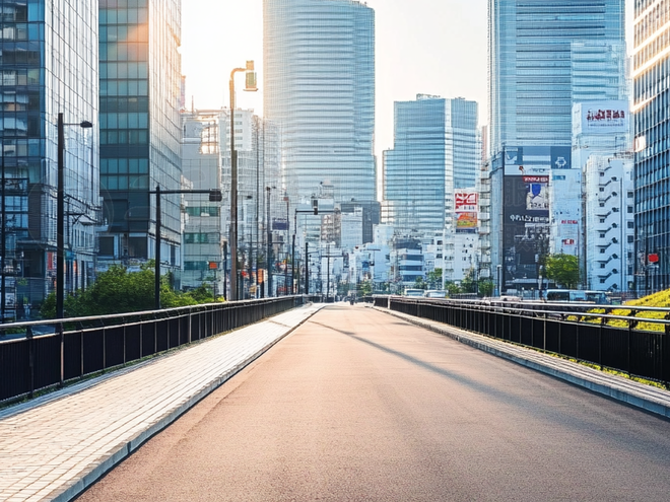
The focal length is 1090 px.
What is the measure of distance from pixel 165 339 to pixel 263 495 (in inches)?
709

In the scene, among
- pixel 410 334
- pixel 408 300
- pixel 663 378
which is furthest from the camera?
pixel 408 300

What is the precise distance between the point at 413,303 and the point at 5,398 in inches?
1992

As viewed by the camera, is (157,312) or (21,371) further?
(157,312)

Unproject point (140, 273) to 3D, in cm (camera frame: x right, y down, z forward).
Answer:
(-937, 107, 5288)

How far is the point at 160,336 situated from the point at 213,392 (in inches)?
342

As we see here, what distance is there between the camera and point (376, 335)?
3963 centimetres

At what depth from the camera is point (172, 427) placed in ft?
42.4

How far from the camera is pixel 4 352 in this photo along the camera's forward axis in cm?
1431

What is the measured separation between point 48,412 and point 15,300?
56106mm

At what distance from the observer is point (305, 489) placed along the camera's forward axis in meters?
8.84

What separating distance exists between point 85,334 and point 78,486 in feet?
32.4

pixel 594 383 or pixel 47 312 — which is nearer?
pixel 594 383

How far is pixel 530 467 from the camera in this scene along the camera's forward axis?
9785 millimetres

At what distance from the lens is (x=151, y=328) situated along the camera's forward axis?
24286 millimetres

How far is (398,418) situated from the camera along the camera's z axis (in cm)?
1358

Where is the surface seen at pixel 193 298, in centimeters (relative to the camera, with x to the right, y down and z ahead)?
(-803, 270, 6219)

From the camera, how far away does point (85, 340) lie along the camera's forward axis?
60.6 feet

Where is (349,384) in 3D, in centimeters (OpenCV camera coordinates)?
(25, 226, 1840)

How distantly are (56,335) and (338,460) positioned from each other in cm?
763

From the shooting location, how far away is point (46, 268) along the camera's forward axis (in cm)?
8073

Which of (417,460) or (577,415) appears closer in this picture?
(417,460)

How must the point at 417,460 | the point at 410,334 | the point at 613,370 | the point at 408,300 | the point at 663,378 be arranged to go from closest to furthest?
the point at 417,460
the point at 663,378
the point at 613,370
the point at 410,334
the point at 408,300
